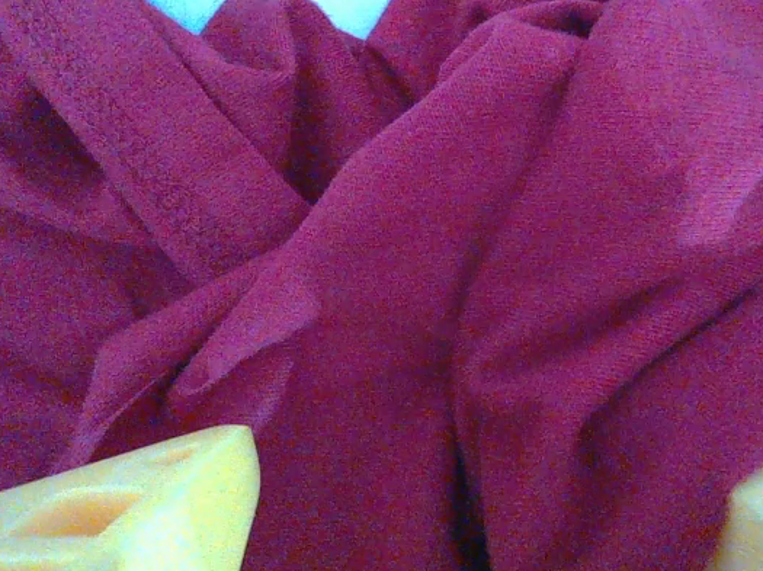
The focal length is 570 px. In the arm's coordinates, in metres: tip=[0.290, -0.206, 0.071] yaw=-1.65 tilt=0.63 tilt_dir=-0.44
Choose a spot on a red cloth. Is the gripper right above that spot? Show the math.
Red cloth: at (521, 260)
Going straight down, the gripper lands at: (442, 445)
Error right in the image ≈ 0.011 m
Error up in the image ≈ 0.032 m
Image right, in the arm's axes = (cos(yaw), sin(yaw)) = (cos(-1.65), sin(-1.65)) = (-0.079, -0.997)
Image up, in the arm's axes = (-sin(yaw), cos(yaw)) = (0.997, -0.079)
Move = error right * image right + error up * image up = 0.011 * (-0.079, -0.997) + 0.032 * (0.997, -0.079) = (0.031, -0.013) m
New position = tip + move = (0.290, -0.206) + (0.031, -0.013) = (0.321, -0.219) m
Distance to move = sqrt(0.031^2 + (-0.013)^2) = 0.034 m
Lined up (within 0.02 m)? 0.034 >= 0.02, so no
